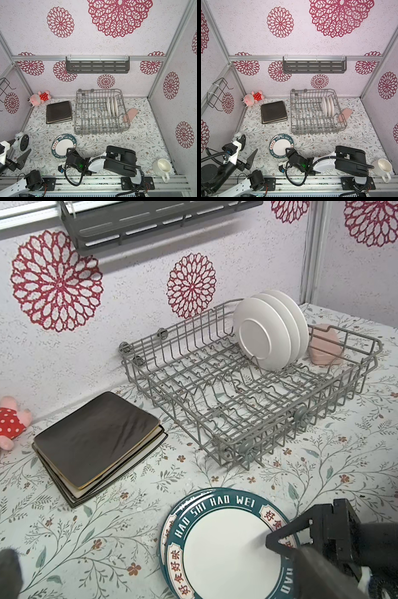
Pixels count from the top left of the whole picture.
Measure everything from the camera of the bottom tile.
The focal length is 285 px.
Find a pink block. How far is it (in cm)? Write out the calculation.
Location: (323, 349)
Edges: (325, 324), (325, 365)
Apparent span = 365 − 324 = 41 px
True span ≈ 10.1 cm
Distance from the camera = focal length × true span ÷ apparent span = 285 × 10.1 ÷ 41 = 70.2 cm
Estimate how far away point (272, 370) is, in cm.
70.8
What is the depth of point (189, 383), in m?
0.750
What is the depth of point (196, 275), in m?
0.827
